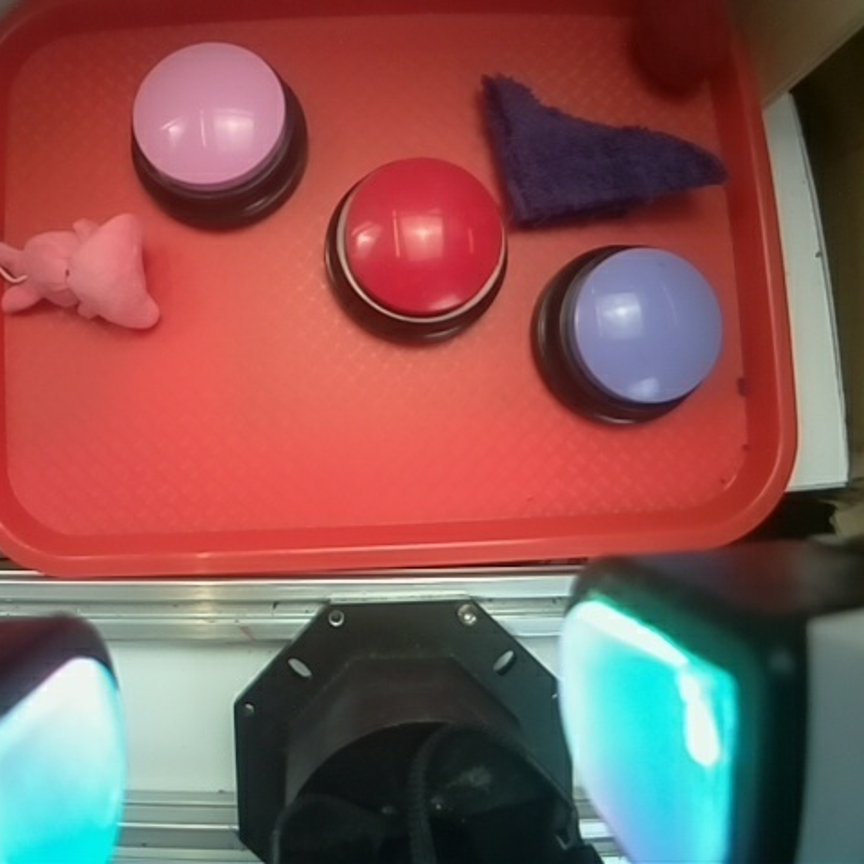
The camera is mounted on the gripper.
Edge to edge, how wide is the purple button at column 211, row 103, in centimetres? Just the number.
6.9
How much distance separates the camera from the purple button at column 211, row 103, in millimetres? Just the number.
262
